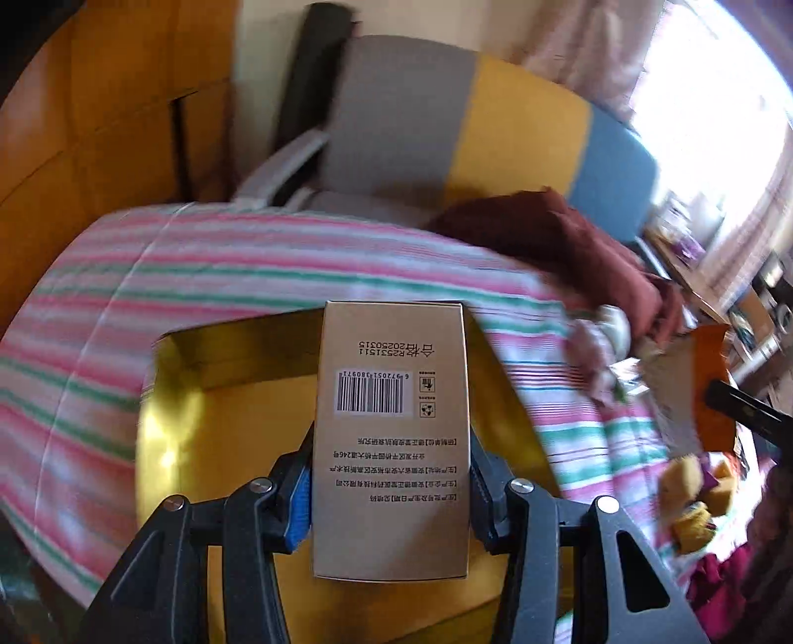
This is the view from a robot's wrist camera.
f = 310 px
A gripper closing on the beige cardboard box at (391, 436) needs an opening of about 49 mm.
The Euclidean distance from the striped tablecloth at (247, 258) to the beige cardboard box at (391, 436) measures 317 mm.
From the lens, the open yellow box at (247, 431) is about 212 mm away.
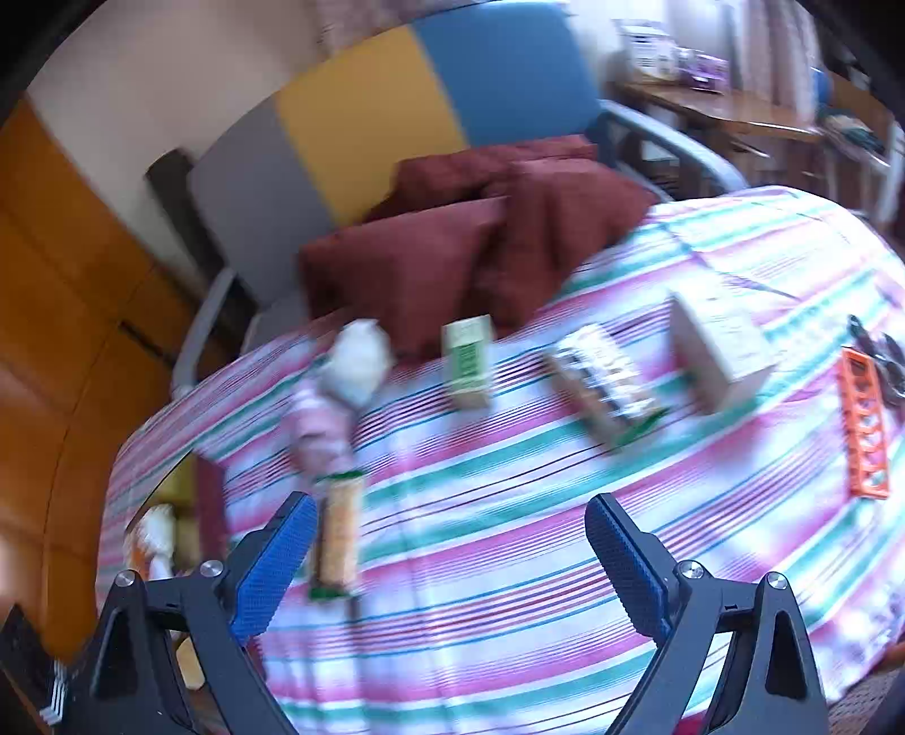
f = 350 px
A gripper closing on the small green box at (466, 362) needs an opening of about 39 mm.
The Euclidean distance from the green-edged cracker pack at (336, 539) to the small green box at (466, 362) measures 180 mm.
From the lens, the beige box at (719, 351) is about 195 mm away.
